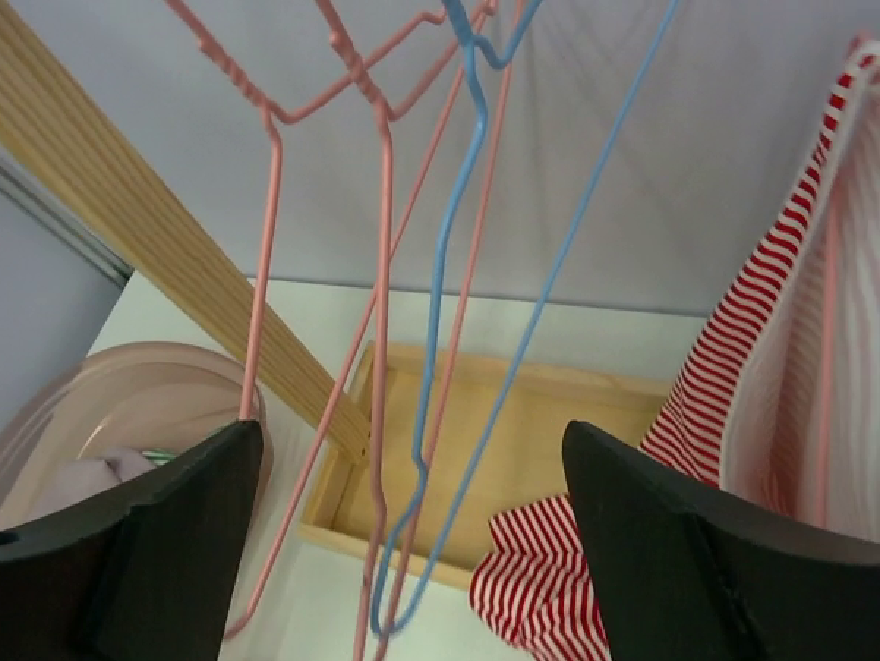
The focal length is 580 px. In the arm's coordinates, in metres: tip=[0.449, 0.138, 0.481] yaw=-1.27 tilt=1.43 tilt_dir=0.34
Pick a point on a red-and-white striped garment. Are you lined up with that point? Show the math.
Red-and-white striped garment: pixel (735, 425)
Going straight down, the gripper lands at: (545, 623)
Error right in the picture ≈ 0.127 m
Error up in the picture ≈ 0.065 m
Picture right, in the arm's axes = (cos(yaw), sin(yaw)) = (cos(-1.27), sin(-1.27)) = (0.296, -0.955)
Picture up, in the arm's axes = (-sin(yaw), cos(yaw)) = (0.955, 0.296)
Move = error right × picture right + error up × picture up = 0.127 × (0.296, -0.955) + 0.065 × (0.955, 0.296) = (0.100, -0.102) m
New position = tip + move = (0.449, 0.138) + (0.100, -0.102) = (0.549, 0.036) m
Length of the move = √(0.100² + (-0.102)²) = 0.143 m
Lined up (within 0.02 m)? 0.143 ≥ 0.02, so no
